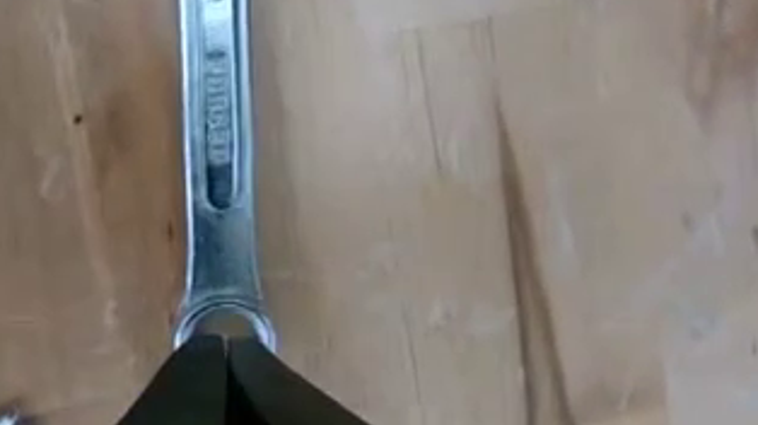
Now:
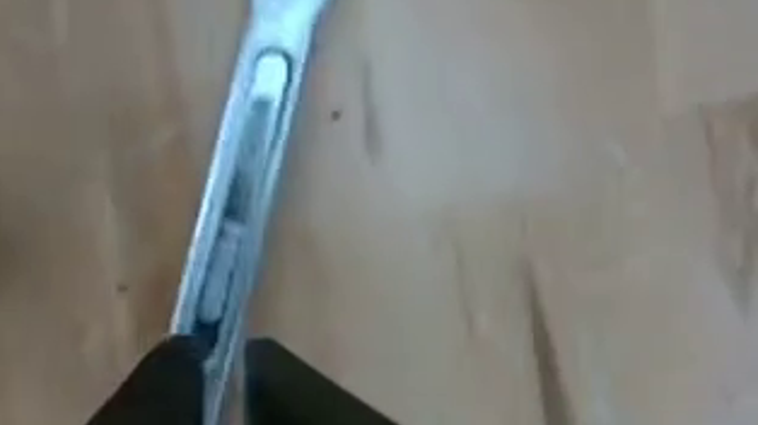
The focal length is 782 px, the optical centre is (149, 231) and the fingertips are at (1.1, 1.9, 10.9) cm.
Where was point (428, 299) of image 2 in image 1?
[397, 131]
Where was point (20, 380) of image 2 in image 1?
out of view
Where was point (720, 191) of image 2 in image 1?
[690, 14]
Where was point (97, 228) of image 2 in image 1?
[52, 54]
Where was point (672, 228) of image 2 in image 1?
[641, 53]
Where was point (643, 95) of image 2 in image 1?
out of view
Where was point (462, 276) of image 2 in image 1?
[431, 107]
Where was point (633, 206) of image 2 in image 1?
[603, 30]
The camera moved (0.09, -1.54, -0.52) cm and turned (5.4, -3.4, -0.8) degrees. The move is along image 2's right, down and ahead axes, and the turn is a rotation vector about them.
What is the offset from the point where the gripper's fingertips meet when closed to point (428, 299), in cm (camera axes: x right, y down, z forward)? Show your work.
Match in image 1: (397, 131)
Lens distortion: small
Without the rotation = (397, 131) rotated by (-5.4, 3.4, 0.8) degrees = (448, 208)
Shift in y = 208 − 299 = -91 px
Pixels from centre = 208 − 231 = -23 px
Depth = (focal length × move down − pixels from centre × move ahead) / shift = (782 × (-1.54) − (-23) × (-0.52)) / (-91) = (-1204.28 − 11.96) / (-91) = -1216.24 / (-91) = 13.4 cm
Right of the camera = (x − centre x) × depth / focal length = (428 − 149) × 13.4 / 782 = 4.8 cm
Down from the camera = (y − centre y) × depth / focal length = (299 − 231) × 13.4 / 782 = 1.2 cm
Offset = (right, down, depth) − fingertips = (4.8, 1.2, 13.4) − (1.1, 1.9, 10.9) = (3.7, -0.7, 2.5) cm
Between the fingers? no
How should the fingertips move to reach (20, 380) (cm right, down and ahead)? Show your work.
Match in image 1: out of view, so can't triangulate
Depth ≈ 13.1 cm
Right of the camera = (x − centre x) × depth / focal length = (20 − 149) × 13.1 / 782 = -2.2 cm
Down from the camera = (y − centre y) × depth / focal length = (380 − 231) × 13.1 / 782 = 2.5 cm
Offset = (right, down, depth) − fingertips = (-2.2, 2.5, 13.1) − (1.1, 1.9, 10.9) = (-3.3, 0.6, 2.2) cm
Between the fingers? no
